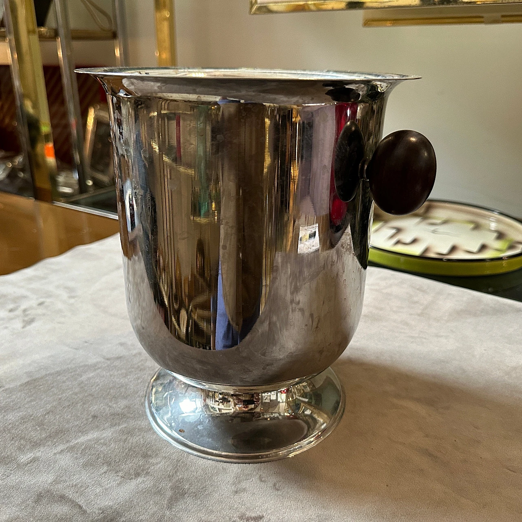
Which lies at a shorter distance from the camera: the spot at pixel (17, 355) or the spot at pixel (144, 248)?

The spot at pixel (144, 248).

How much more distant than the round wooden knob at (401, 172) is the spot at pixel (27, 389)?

Approx. 77 mm.

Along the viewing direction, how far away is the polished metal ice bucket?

Approx. 419 mm.

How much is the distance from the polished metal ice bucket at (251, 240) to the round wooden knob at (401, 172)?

Approx. 90 mm.

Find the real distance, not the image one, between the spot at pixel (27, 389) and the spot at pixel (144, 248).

Approx. 134 mm.

